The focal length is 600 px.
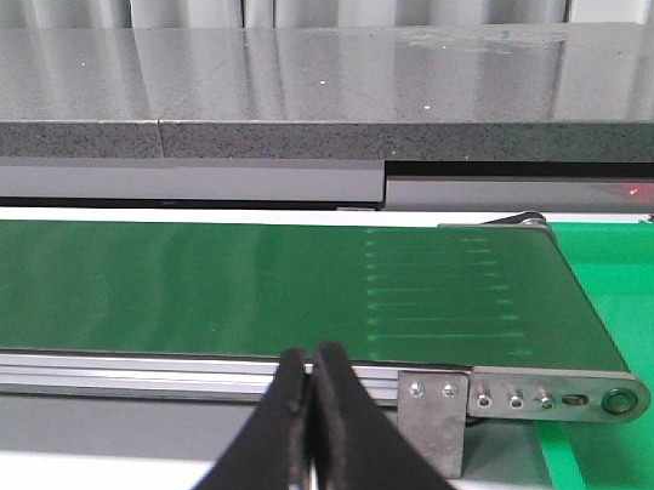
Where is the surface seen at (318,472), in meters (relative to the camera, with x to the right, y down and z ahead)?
(-0.001, 0.035, 0.094)

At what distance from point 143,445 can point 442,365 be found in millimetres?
179

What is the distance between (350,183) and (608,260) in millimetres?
249

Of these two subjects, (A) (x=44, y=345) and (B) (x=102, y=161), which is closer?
(A) (x=44, y=345)

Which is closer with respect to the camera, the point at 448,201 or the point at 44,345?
the point at 44,345

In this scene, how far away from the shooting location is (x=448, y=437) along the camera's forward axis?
1.026ft

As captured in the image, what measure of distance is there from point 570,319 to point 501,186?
0.301 meters

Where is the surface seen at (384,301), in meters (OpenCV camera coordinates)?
(0.033, 0.033, 0.348)

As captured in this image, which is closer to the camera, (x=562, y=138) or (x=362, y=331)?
(x=362, y=331)

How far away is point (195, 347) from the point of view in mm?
312

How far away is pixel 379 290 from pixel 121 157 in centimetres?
36.3

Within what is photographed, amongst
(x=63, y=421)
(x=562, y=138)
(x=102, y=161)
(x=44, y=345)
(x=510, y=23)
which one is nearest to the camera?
(x=44, y=345)

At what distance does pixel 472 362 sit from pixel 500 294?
68 mm

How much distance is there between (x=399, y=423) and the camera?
31.1 centimetres

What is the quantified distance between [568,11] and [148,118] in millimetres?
896

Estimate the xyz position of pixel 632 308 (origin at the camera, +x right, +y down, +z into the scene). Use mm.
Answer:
(227, 47, 458)

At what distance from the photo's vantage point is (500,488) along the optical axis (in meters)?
0.322

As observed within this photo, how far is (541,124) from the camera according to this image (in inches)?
22.28

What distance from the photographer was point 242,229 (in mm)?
428

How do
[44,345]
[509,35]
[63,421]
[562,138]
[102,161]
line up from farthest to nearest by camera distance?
[509,35]
[102,161]
[562,138]
[63,421]
[44,345]

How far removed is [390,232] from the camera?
0.424 metres

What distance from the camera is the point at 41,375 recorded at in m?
0.314

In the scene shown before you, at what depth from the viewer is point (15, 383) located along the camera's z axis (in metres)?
0.318
